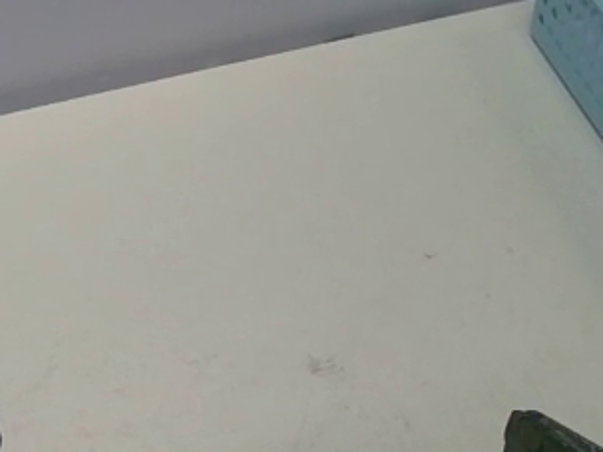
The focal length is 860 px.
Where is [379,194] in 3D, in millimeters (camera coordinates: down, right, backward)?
(-19, 49, -553)

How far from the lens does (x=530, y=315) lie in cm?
49.4

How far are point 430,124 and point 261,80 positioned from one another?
12.2cm

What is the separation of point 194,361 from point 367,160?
0.604 feet

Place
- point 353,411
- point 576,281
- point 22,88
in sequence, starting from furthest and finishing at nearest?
point 22,88, point 576,281, point 353,411

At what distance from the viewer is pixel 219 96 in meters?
0.607

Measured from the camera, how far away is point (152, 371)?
46.8cm

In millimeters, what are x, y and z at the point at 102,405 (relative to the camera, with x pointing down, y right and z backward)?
(97, -107, -454)

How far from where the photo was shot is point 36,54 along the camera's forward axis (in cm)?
58.3

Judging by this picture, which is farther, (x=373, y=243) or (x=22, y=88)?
(x=22, y=88)

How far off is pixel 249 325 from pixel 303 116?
0.562ft

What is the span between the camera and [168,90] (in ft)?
2.002

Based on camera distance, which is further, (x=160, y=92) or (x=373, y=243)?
(x=160, y=92)

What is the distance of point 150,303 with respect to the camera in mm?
497

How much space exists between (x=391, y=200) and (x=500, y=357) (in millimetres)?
127

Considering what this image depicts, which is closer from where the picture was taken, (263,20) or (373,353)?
(373,353)

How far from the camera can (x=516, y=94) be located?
2.005 ft

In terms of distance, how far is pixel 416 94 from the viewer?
610 mm

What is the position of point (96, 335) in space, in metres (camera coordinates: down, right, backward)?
(0.062, -0.117, -0.483)

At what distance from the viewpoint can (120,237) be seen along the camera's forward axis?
52.7 centimetres

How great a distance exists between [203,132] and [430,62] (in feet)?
0.564

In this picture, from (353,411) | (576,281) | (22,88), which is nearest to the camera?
(353,411)

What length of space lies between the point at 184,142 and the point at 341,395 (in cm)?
21.3
